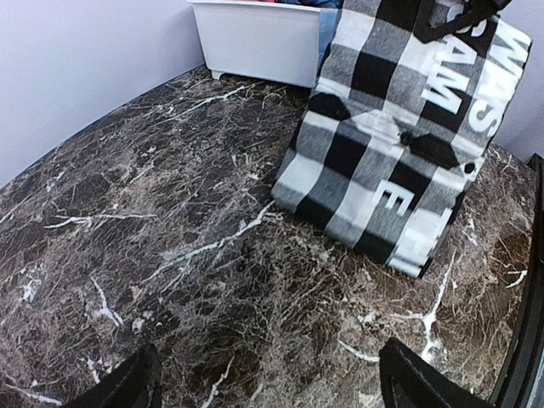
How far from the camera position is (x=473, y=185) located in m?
0.367

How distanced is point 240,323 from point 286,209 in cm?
14.1

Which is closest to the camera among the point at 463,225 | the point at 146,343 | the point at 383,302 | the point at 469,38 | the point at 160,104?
the point at 469,38

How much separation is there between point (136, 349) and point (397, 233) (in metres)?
0.275

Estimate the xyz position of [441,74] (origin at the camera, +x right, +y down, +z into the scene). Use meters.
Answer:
(0.153, -0.113, 0.202)

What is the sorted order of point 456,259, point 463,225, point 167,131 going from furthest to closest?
point 167,131
point 463,225
point 456,259

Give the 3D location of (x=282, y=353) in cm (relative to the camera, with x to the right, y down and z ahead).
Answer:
(1.6, 13.2, 23.8)

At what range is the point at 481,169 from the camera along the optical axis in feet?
1.277

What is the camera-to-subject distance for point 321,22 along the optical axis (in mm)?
352

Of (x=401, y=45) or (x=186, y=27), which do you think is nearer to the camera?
(x=401, y=45)

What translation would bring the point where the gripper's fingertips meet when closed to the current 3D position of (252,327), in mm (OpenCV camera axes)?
(-13, 59, 161)

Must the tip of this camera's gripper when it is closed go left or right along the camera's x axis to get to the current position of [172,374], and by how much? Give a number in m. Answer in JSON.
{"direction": "left", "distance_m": 0.085}

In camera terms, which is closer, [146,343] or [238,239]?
[146,343]

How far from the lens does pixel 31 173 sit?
382 mm

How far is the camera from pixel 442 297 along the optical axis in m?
0.263

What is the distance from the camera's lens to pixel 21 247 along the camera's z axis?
11.63 inches

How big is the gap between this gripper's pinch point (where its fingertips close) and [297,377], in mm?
165

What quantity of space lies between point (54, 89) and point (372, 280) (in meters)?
0.564

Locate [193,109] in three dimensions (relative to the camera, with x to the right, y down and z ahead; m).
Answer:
(-0.122, -0.164, 0.470)

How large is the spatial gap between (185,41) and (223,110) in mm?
235

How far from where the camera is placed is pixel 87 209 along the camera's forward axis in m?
0.337

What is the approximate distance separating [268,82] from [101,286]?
44.9 cm

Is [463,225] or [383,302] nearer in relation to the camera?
[383,302]

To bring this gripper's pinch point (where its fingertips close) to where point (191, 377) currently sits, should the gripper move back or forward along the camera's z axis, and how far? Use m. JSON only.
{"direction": "forward", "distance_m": 0.129}

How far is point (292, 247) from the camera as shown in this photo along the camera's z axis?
307mm

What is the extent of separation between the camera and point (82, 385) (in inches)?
8.07

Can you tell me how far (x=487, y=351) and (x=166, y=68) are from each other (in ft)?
2.340
